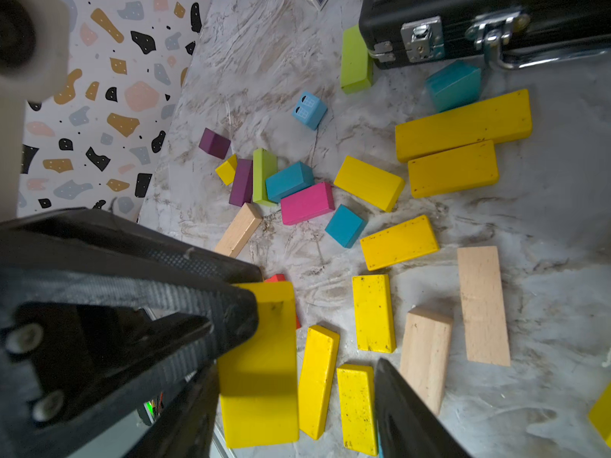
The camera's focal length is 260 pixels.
Rotating the image by a half turn, which half holds the light blue block near 453,84, left or right? Answer: left
From the camera's view, is it false that the yellow block near 497,120 is to the right of the gripper? Answer: no
To get the yellow block near 497,120 centred in the shot as soon as possible, should the camera turn right or left? Answer: right
